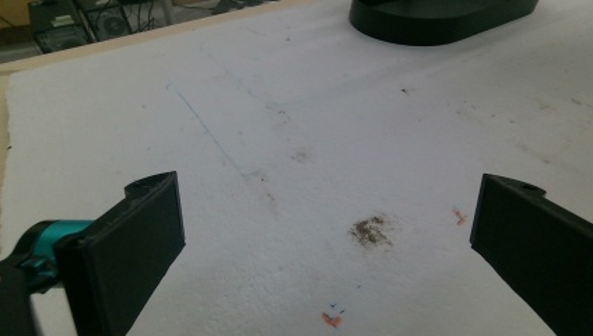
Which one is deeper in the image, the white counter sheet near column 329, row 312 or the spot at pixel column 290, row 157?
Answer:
The spot at pixel column 290, row 157 is farther.
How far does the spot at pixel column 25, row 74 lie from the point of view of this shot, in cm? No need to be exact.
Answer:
30 cm or so.
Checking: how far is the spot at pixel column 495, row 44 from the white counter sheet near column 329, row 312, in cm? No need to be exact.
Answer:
~36 cm
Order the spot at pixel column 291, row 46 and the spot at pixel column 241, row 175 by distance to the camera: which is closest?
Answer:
The spot at pixel column 241, row 175 is nearer the lens.
